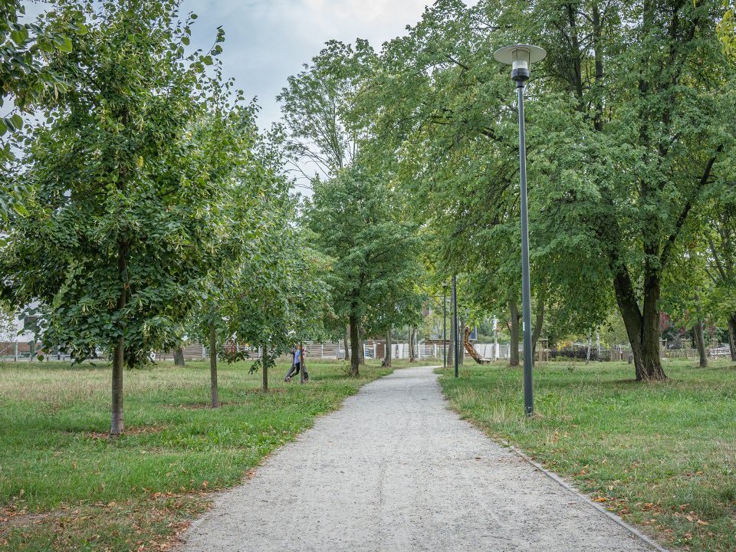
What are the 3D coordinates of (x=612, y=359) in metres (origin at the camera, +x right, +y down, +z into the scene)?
(19.88, 6.75, 50.03)

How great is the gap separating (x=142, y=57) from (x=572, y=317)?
46.9ft

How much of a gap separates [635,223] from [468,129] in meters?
5.51

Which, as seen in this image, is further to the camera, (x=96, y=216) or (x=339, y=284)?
(x=339, y=284)

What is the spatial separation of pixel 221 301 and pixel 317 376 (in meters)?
16.3

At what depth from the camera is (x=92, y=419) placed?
505 inches

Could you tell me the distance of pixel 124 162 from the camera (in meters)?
10.1

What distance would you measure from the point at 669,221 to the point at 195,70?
38.6 feet

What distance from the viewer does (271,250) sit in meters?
14.5

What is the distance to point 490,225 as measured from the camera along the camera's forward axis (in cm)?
1846

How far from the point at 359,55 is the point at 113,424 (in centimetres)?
1288

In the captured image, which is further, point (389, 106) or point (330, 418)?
point (389, 106)

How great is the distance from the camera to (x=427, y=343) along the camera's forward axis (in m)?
69.9

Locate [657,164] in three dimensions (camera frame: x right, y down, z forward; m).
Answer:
(7.27, -2.80, 15.40)

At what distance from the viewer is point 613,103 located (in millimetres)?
17530

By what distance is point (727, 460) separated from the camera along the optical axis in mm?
6999

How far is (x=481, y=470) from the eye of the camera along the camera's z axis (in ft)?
24.8

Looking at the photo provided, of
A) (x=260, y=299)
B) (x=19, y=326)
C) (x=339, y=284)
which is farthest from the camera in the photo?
(x=19, y=326)

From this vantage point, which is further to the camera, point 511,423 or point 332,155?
point 332,155

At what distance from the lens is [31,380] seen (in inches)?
927

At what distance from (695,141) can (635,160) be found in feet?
9.11

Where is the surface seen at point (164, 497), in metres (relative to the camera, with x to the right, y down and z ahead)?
(-2.00, 2.19, 6.44)

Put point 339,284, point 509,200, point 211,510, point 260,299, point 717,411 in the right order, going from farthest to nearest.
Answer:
point 339,284, point 509,200, point 260,299, point 717,411, point 211,510
